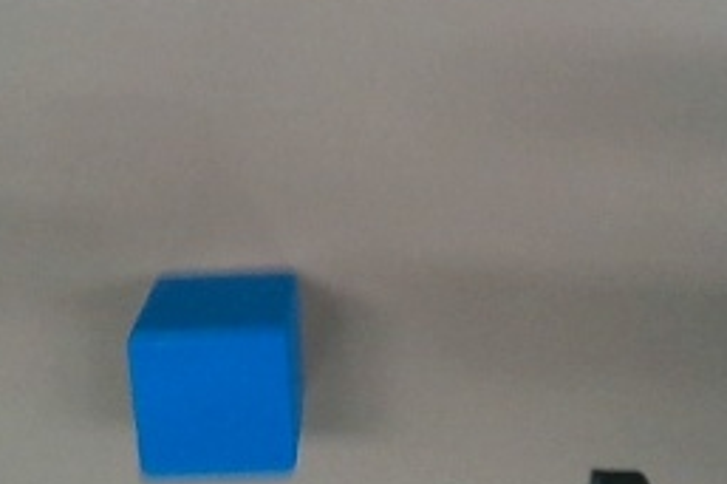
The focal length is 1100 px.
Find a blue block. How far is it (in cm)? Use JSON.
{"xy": [213, 341], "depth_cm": 32.3}
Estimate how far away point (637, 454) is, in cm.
37.9
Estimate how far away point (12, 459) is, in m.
0.392
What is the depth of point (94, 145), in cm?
36.3
